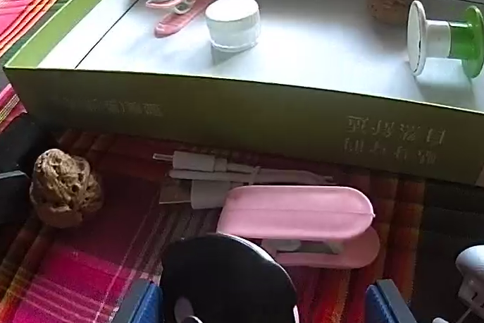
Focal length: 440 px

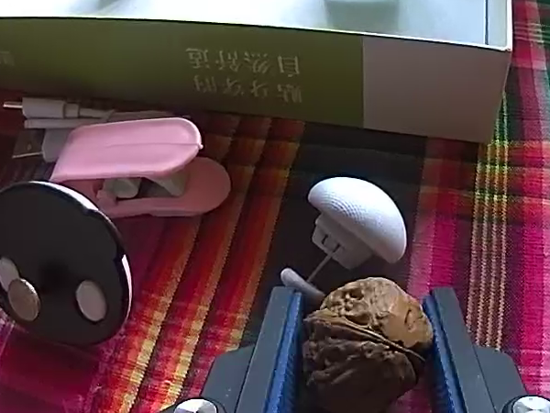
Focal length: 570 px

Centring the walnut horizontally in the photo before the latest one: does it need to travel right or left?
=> right
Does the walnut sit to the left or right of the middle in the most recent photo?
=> right
